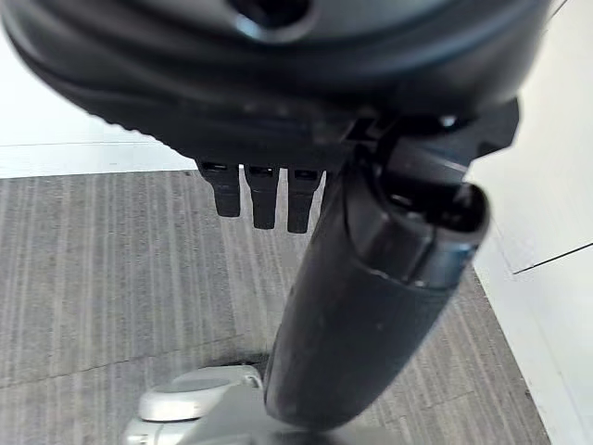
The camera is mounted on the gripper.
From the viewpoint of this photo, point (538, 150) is 24 in away.
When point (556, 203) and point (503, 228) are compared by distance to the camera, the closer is point (556, 203).
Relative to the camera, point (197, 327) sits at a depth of 23 in.
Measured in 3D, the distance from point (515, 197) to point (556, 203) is 3 in.
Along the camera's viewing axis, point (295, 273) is 27 in out.
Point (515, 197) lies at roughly 26 in from the camera.
